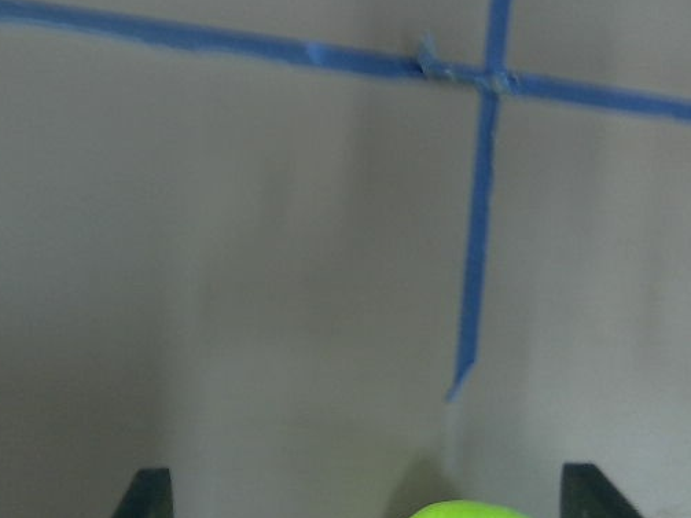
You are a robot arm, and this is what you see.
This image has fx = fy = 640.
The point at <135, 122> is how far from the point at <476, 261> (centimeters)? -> Roughly 16 centimeters in a straight line.
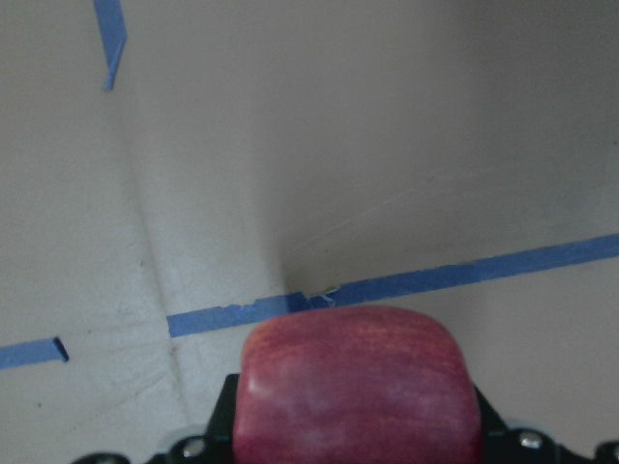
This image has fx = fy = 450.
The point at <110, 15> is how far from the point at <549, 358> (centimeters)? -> Roughly 23 centimeters in a straight line.
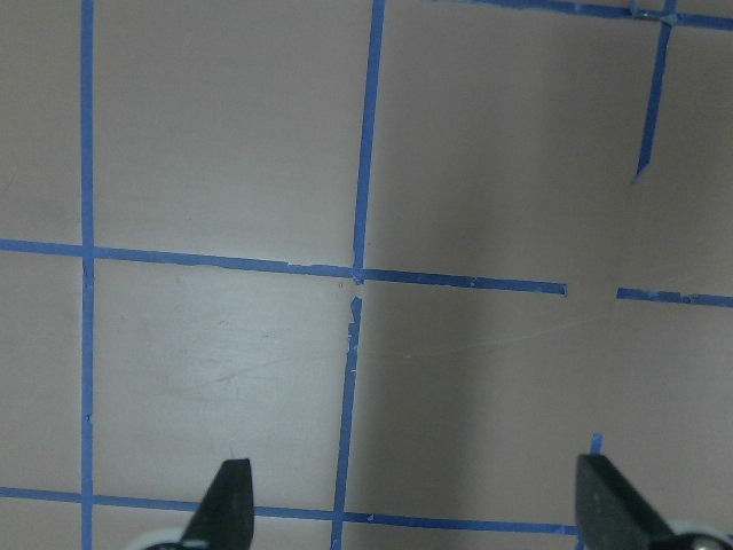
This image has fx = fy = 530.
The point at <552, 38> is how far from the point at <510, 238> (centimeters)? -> Roughly 17 centimeters in a straight line.
